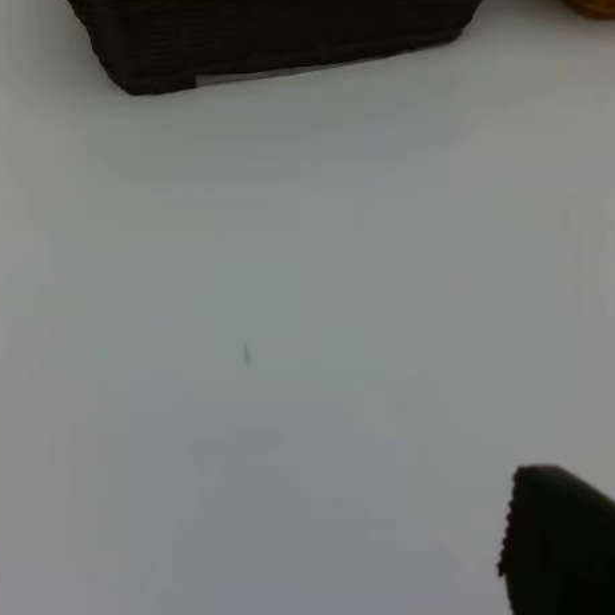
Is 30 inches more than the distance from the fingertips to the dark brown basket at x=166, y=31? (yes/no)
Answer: yes
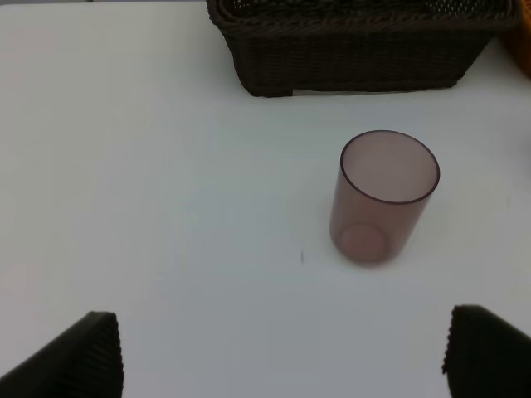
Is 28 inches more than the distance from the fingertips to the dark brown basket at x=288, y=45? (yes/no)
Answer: yes
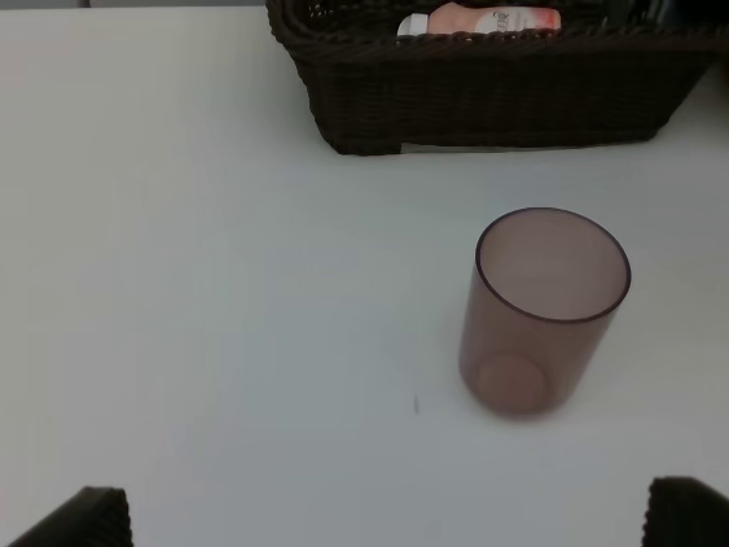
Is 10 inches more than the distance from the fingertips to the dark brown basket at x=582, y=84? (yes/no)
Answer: no
